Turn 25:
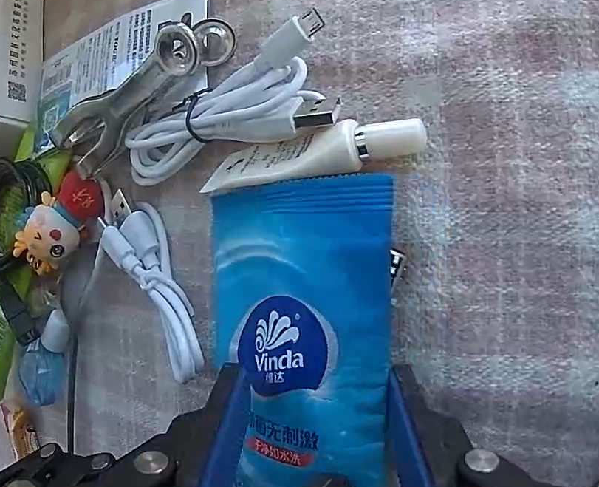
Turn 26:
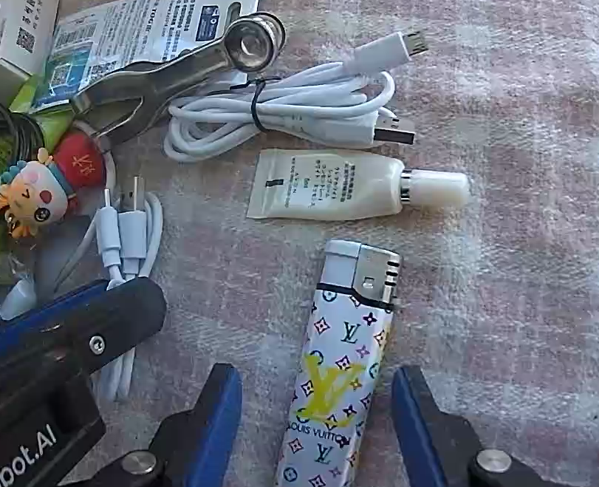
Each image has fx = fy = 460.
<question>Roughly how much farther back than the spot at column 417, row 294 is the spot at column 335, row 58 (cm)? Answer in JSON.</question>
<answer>{"answer_cm": 2.4}</answer>
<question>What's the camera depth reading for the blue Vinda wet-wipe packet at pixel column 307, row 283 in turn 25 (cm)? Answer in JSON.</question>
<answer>{"answer_cm": 12.2}</answer>
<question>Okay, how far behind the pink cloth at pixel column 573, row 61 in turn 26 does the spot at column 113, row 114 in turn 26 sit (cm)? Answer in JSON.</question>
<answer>{"answer_cm": 2.4}</answer>
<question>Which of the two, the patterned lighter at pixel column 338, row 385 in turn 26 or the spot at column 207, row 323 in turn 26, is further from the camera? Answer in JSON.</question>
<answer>{"answer": "spot at column 207, row 323 in turn 26"}</answer>
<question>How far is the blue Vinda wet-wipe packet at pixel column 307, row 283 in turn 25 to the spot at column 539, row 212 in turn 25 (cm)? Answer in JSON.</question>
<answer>{"answer_cm": 6.6}</answer>
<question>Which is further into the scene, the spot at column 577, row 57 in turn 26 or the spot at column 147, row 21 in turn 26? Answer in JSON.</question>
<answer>{"answer": "spot at column 147, row 21 in turn 26"}</answer>
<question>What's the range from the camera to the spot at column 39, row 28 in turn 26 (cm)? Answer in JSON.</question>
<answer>{"answer_cm": 19.8}</answer>
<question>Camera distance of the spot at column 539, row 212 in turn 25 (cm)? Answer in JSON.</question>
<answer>{"answer_cm": 10.8}</answer>
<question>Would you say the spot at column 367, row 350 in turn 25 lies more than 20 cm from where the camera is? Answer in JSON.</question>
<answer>{"answer": false}</answer>
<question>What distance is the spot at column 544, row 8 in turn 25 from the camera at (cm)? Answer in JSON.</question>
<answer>{"answer_cm": 10.7}</answer>
